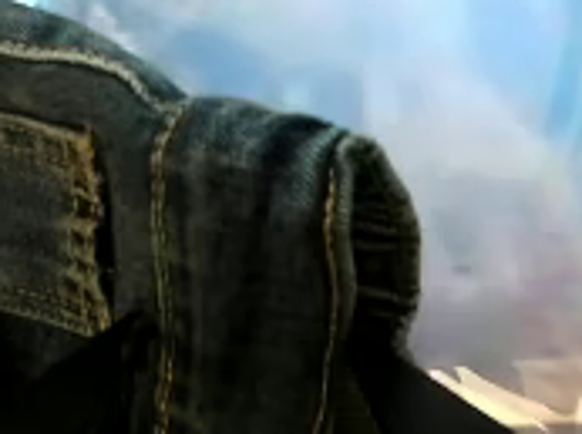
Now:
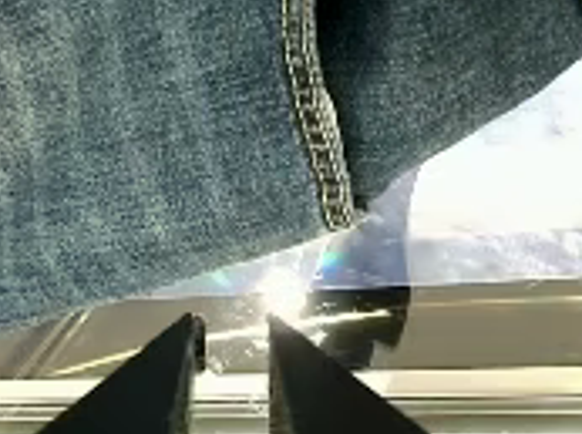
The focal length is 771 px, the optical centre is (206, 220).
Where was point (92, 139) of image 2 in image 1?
out of view
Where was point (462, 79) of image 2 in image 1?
out of view
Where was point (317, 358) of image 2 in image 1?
on the gripper
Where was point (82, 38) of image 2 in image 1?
out of view
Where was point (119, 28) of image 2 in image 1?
out of view
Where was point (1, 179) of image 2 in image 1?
out of view
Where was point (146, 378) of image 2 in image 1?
on the gripper
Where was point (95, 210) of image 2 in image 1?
out of view
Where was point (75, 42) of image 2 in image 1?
out of view
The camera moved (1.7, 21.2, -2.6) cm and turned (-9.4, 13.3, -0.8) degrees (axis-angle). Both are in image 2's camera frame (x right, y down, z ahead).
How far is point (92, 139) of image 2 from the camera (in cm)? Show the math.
In image 1: out of view, so can't triangulate
Depth ≈ 25.7 cm
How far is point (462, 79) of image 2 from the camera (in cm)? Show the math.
In image 1: out of view, so can't triangulate
Depth ≈ 21.4 cm
